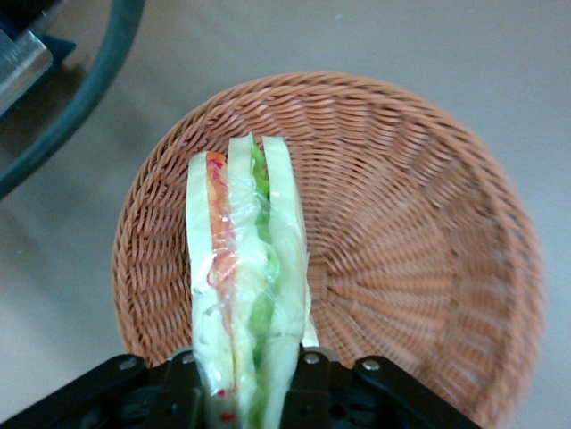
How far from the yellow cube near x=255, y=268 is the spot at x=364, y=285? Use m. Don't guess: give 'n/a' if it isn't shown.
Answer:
n/a
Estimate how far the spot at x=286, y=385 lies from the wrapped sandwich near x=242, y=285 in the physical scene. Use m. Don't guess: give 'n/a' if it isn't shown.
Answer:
0.033
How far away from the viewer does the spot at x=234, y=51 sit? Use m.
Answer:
0.290
